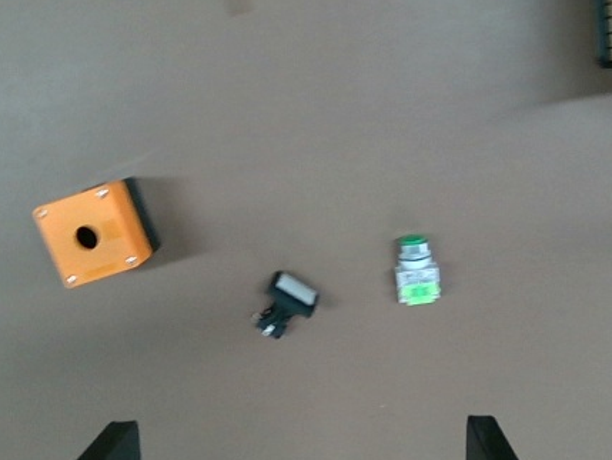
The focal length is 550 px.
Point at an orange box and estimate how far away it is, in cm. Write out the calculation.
Location: (96, 236)
Edges: (49, 250), (140, 218)
Apparent size = sqrt((140 - 49)^2 + (250 - 218)^2) = 96 px
Physical size ≈ 8.2 cm
Distance from the camera = focal length * physical size / apparent size = 550 * 8.2 / 96 = 47.0 cm
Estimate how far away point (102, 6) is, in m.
0.504
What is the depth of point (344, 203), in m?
0.546
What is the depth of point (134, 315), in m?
0.570
